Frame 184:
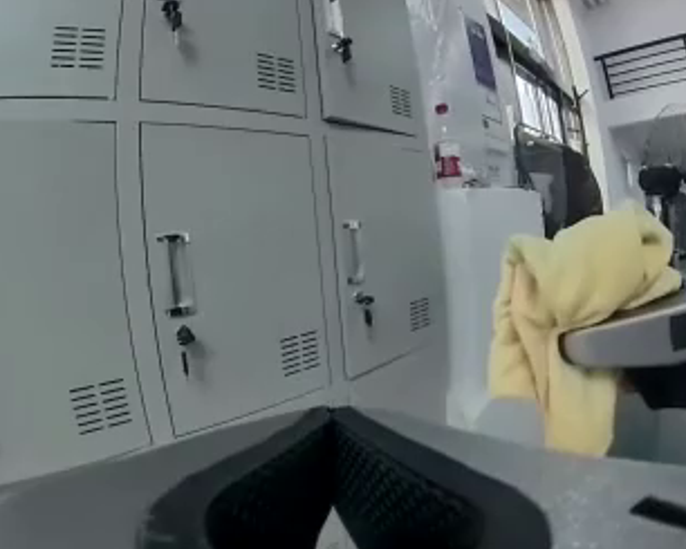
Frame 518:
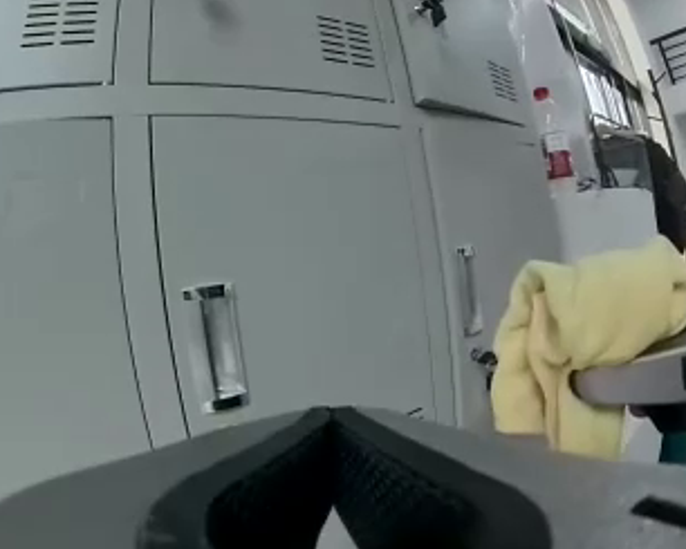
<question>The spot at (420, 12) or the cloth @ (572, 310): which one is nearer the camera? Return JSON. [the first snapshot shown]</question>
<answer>{"estimate": "cloth @ (572, 310)"}</answer>
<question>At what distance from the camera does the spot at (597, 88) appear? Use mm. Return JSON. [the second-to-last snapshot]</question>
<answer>{"estimate_mm": 4244}</answer>
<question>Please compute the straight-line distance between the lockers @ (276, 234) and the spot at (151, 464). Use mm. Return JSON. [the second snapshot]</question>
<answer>{"estimate_mm": 240}</answer>
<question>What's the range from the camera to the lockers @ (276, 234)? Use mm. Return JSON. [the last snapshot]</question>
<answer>{"estimate_mm": 297}</answer>
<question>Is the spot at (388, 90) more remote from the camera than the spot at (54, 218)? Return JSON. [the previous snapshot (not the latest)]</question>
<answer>{"estimate": true}</answer>
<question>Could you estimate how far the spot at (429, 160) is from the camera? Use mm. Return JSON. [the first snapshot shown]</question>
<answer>{"estimate_mm": 725}</answer>
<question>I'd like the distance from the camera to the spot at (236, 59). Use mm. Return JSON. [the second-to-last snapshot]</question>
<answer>{"estimate_mm": 442}</answer>
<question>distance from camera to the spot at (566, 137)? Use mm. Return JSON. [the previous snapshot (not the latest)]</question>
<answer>{"estimate_mm": 3673}</answer>
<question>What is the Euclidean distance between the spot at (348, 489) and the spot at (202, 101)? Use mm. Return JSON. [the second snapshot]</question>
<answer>{"estimate_mm": 302}</answer>
